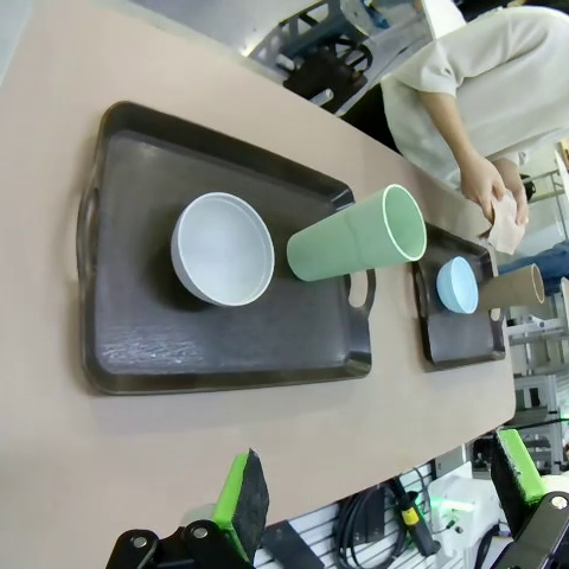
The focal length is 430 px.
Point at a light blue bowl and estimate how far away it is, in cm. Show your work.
Pixel: (456, 283)
Edge pixels: (451, 260), (462, 313)
Apparent size = √((462 - 451)² + (313 - 260)²) = 54 px
Real size ≈ 11.2 cm
Distance from the camera = focal length × real size / apparent size = 430 × 11.2 / 54 = 89.2 cm
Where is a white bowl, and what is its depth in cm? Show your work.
Pixel: (222, 248)
Edge pixels: (222, 193), (222, 305)
Apparent size = 305 - 193 = 112 px
Real size ≈ 12.1 cm
Distance from the camera = focal length × real size / apparent size = 430 × 12.1 / 112 = 46.5 cm
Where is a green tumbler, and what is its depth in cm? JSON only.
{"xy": [381, 231], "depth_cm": 46.3}
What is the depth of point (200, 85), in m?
0.510
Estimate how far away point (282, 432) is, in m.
0.535
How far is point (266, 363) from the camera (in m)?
0.531
